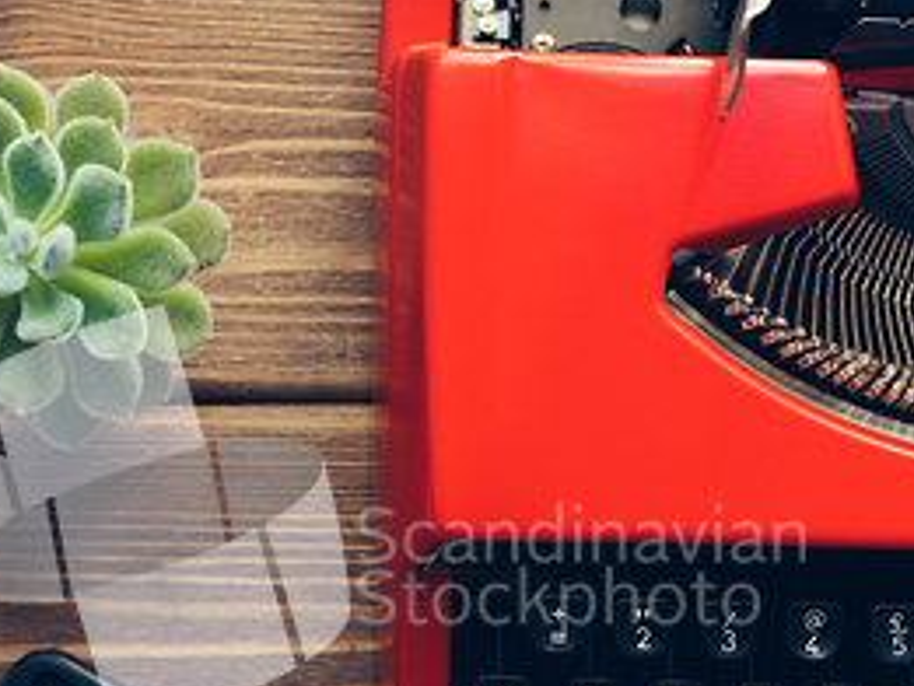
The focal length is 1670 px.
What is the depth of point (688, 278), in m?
0.431
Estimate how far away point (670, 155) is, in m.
0.409
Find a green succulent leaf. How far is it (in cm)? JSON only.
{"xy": [141, 260], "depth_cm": 41.1}
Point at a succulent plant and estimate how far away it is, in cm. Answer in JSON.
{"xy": [40, 253], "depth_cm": 39.5}
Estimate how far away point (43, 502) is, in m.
0.502
